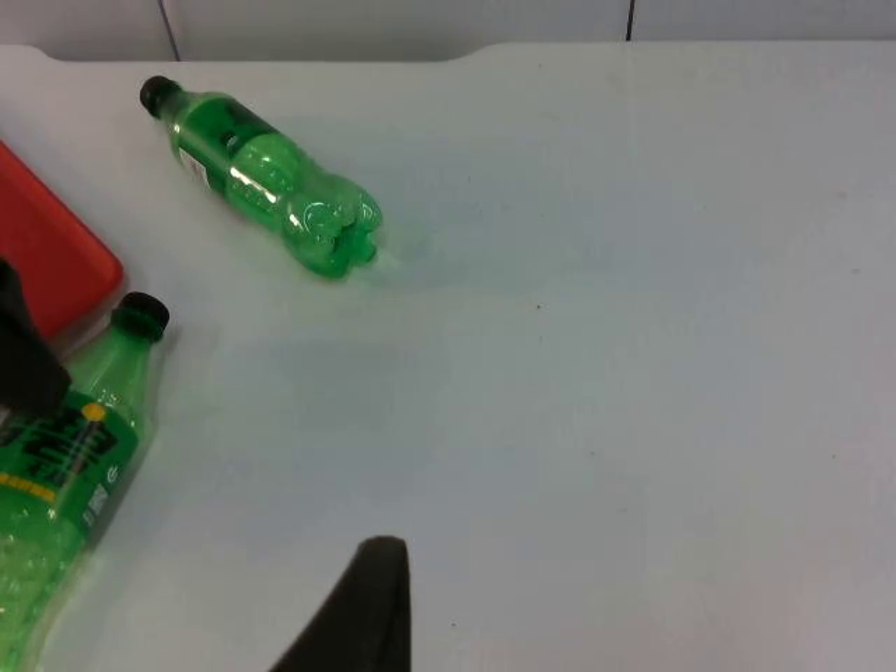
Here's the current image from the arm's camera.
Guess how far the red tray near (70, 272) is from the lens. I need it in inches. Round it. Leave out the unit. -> 22
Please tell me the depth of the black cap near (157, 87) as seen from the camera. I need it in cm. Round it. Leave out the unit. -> 63
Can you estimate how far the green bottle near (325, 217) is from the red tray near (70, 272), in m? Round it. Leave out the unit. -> 0.18
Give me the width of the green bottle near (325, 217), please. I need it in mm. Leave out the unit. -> 57
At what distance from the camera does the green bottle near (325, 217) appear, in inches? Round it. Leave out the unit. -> 21
